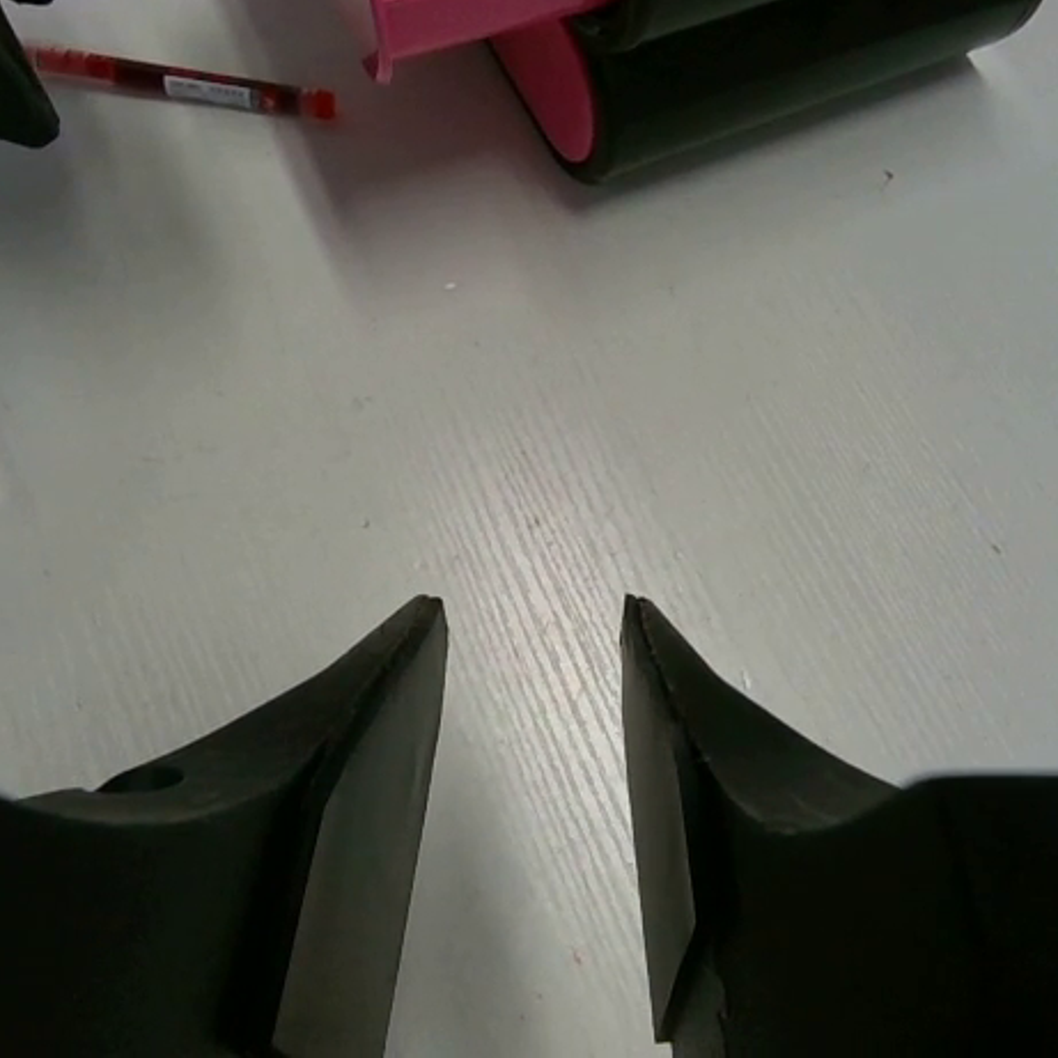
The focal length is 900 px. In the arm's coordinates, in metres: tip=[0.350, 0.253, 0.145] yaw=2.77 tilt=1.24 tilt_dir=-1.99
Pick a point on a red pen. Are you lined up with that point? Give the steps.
Red pen: pixel (180, 83)
Where the gripper would land, going straight down: (490, 723)
Gap right in the image: about -0.121 m
Gap up in the image: about 0.221 m
Image right, in the arm's axes = (cos(yaw), sin(yaw)) = (cos(2.77), sin(2.77)) = (-0.932, 0.363)
Image up, in the arm's axes = (-sin(yaw), cos(yaw)) = (-0.363, -0.932)
Move = gap right * image right + gap up * image up = -0.121 * (-0.932, 0.363) + 0.221 * (-0.363, -0.932) = (0.033, -0.250) m
Goal = tip + move = (0.350, 0.253) + (0.033, -0.250) = (0.383, 0.003) m
Length of the move = sqrt(0.033^2 + (-0.250)^2) = 0.252 m
Lined up (within 0.02 m)? 0.252 >= 0.02, so no
